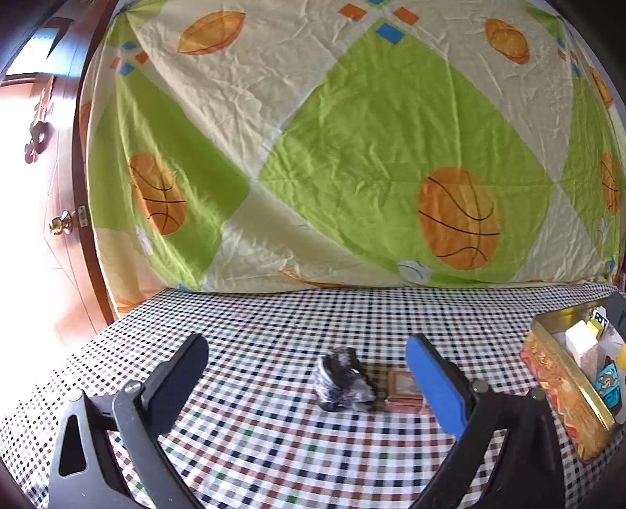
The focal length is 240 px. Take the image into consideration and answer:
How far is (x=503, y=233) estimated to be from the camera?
290 millimetres

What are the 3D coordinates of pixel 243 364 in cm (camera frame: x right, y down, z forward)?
(-7.2, 11.1, 25.3)

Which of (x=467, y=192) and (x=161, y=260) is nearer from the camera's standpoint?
(x=467, y=192)

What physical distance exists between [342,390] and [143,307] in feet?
1.35

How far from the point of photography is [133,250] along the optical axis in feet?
1.45

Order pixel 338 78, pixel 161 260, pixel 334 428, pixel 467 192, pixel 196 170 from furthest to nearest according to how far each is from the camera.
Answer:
pixel 161 260 > pixel 196 170 > pixel 467 192 > pixel 338 78 > pixel 334 428

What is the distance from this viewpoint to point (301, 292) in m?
0.41

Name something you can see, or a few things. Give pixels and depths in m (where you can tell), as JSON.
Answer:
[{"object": "wooden door", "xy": [63, 223]}, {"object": "flat brown box", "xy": [405, 392], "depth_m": 0.175}, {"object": "basketball-print sheet", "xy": [352, 157], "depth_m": 0.301}, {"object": "tray", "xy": [563, 392]}]

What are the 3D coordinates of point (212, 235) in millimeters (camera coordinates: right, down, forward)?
(-160, -54, 385)

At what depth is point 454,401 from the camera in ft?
0.20

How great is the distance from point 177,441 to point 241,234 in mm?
313

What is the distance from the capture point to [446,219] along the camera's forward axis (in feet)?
1.00

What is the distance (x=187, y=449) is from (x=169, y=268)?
0.36 metres

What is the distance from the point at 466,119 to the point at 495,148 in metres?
0.06

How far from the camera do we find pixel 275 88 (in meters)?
0.28

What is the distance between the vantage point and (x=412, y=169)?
29.1 centimetres

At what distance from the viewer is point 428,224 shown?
313mm

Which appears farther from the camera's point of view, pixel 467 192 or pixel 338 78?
pixel 467 192
